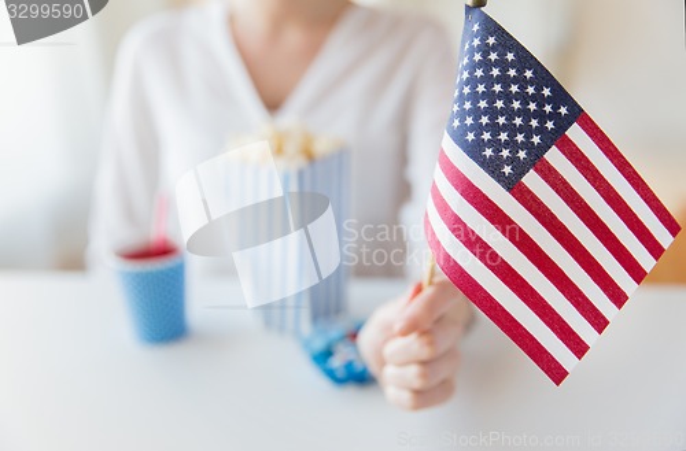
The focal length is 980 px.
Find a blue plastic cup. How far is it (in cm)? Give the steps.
Position in the image: (154, 291)
Edge pixels: (143, 247), (165, 342)
Apparent size = √((165 - 143)² + (342 - 247)²) = 98 px
Actual size ≈ 9.2 cm
Depth = focal length × actual size / apparent size = 980 × 9.2 / 98 = 92.0 cm
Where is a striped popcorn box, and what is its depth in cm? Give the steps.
Position in the image: (292, 215)
Edge pixels: (295, 130), (295, 333)
Apparent size = 333 - 130 = 203 px
Actual size ≈ 18.5 cm
Depth = focal length × actual size / apparent size = 980 × 18.5 / 203 = 89.3 cm
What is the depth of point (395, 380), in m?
0.821
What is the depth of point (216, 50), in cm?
120.4
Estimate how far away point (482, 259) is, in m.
0.702
